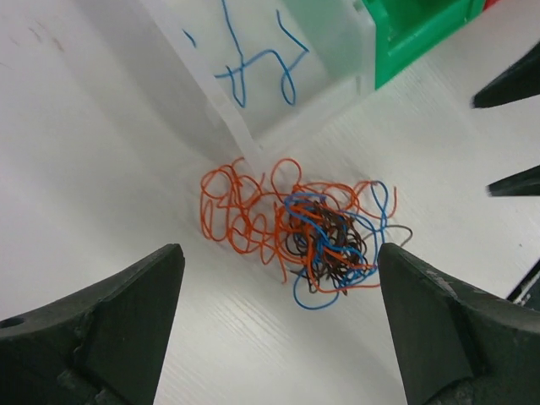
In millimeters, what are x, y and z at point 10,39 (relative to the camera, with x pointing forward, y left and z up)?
(272, 189, 119)

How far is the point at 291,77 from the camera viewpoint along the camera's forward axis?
1.011 ft

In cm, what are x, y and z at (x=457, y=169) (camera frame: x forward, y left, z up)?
(34.3, -18.0, 3.2)

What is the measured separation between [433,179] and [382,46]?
0.466ft

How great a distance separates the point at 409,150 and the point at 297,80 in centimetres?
12.2

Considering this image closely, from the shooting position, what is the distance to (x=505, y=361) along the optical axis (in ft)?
0.21

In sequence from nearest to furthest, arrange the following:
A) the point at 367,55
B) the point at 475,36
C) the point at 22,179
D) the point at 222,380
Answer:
the point at 367,55, the point at 22,179, the point at 222,380, the point at 475,36

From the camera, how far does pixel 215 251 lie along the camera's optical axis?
0.31 m

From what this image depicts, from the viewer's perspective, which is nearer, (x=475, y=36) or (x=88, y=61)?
(x=88, y=61)

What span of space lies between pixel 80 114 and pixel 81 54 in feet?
0.15

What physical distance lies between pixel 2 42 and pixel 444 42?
1.195 feet

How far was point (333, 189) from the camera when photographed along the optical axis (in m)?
0.32

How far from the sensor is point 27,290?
284 mm

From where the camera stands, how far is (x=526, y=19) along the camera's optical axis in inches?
13.66

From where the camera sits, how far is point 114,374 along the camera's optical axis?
9.1cm

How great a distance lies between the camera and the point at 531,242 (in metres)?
0.36

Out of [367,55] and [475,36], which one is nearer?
[367,55]

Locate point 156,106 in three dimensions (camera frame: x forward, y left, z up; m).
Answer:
(0.292, 0.089, 0.075)

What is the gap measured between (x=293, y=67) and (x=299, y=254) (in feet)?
0.52

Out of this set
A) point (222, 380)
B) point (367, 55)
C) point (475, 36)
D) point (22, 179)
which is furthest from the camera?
point (475, 36)

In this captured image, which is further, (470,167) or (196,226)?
(470,167)

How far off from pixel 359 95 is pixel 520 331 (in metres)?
0.25

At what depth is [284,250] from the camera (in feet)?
1.03
